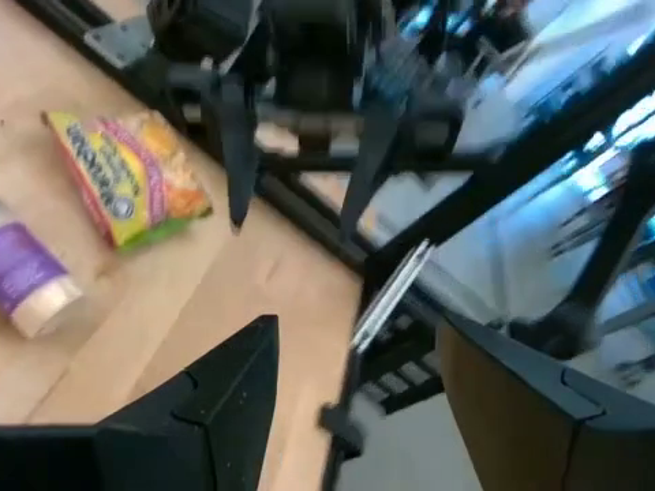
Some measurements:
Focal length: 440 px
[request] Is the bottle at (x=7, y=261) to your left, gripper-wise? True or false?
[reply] true
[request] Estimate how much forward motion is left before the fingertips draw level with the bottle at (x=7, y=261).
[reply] 0.165 m
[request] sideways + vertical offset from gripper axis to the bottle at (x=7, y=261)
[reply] left by 0.207 m; down by 0.047 m
